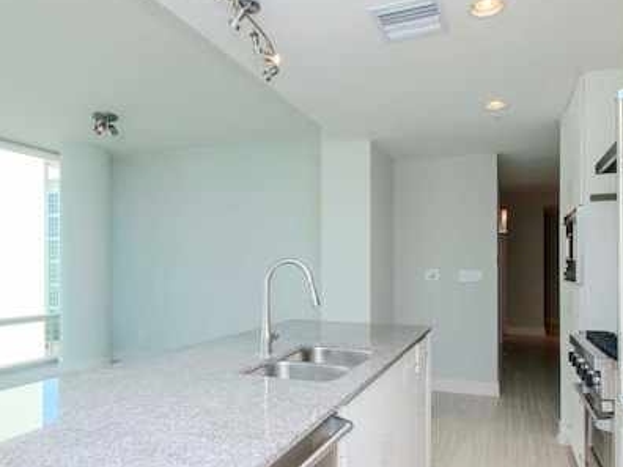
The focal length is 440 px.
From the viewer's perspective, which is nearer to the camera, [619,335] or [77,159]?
[619,335]

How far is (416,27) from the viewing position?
2174mm

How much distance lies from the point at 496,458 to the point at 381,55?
2752 millimetres

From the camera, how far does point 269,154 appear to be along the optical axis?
5386 mm

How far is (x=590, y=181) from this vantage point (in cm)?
261

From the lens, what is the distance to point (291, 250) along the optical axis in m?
5.22

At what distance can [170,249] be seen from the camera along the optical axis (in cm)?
586

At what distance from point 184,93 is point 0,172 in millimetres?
3480

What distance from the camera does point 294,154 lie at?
17.3ft

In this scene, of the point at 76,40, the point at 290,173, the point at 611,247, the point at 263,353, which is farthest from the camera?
the point at 290,173

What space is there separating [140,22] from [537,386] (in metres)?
5.05

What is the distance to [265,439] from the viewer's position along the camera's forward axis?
3.23 feet

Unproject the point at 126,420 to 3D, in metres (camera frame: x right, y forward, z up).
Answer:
(-0.48, 1.15, -0.49)

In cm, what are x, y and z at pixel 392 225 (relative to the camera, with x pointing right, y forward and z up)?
(93, 489, 7)

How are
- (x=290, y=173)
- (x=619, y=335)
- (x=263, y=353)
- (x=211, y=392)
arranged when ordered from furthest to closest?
(x=290, y=173) > (x=263, y=353) > (x=211, y=392) > (x=619, y=335)

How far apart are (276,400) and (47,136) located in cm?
537

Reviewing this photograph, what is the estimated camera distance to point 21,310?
5.96 meters

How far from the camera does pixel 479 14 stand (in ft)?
6.82

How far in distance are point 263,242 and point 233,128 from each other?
1.35 m

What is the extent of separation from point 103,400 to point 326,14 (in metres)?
1.83

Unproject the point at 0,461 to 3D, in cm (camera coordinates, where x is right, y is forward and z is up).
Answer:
(-63, 91, -47)

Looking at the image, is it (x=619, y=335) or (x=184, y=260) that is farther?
(x=184, y=260)
